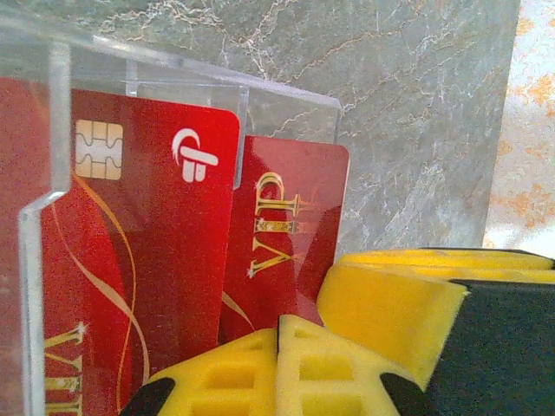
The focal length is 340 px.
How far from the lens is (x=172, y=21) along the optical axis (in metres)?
0.114

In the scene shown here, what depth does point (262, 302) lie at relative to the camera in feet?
0.311

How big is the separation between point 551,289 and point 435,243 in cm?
27.6

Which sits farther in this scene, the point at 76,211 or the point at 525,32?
the point at 525,32

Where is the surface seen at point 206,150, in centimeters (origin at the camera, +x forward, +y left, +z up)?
(8.0, 1.6, 1.4)

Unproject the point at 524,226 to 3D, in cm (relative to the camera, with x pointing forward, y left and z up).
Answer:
(45.2, -33.6, -2.4)

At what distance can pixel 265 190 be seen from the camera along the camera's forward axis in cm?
9.1

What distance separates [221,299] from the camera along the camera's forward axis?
0.091 metres

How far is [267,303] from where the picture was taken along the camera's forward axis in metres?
0.095

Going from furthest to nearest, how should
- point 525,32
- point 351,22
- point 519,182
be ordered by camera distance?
point 519,182
point 525,32
point 351,22

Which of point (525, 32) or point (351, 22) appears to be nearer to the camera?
point (351, 22)

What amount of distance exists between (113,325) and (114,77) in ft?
0.243

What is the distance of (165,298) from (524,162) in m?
0.499

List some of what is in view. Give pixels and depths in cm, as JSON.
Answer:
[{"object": "thin rectangular credit cards", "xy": [156, 216], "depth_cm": 8.1}]

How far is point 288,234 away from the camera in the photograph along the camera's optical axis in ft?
0.311

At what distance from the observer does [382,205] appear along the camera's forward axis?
0.239 m

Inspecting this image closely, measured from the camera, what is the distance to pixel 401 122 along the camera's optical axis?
0.760ft

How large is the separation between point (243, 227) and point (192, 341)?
3.3 cm
